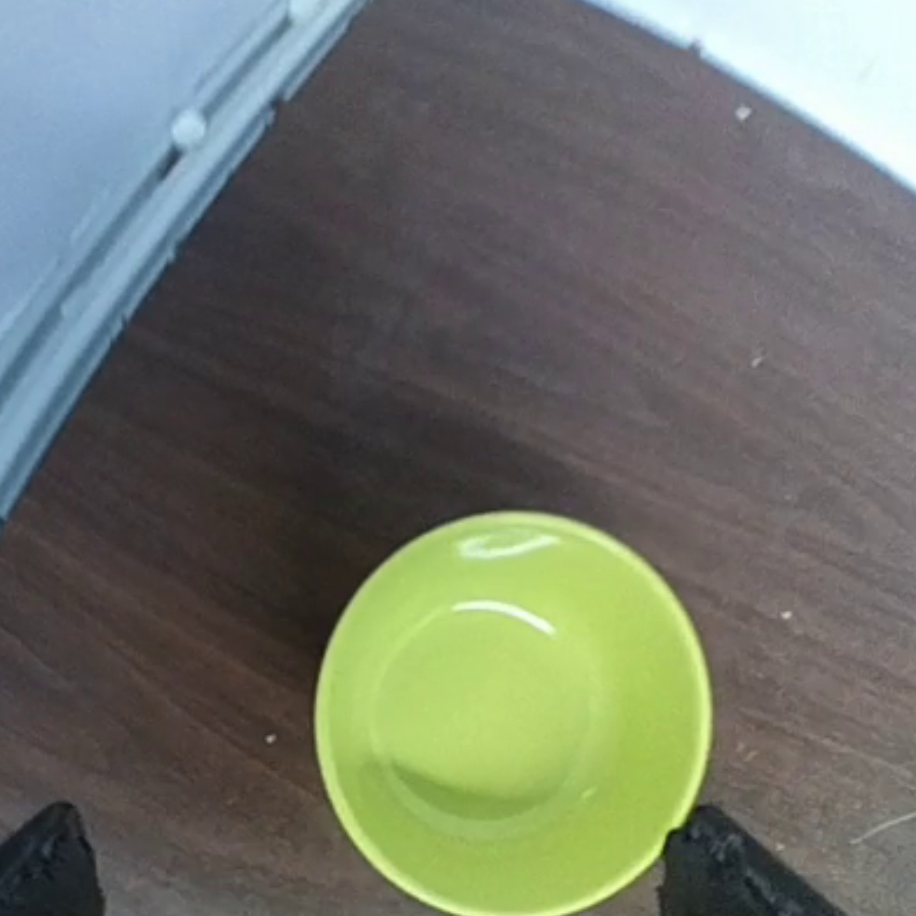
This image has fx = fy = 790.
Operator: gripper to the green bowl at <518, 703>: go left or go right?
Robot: right
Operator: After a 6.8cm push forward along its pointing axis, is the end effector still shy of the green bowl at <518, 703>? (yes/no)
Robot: yes
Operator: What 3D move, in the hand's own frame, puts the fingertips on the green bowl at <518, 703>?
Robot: 4.4cm to the right, then 8.9cm down, then 12.5cm forward
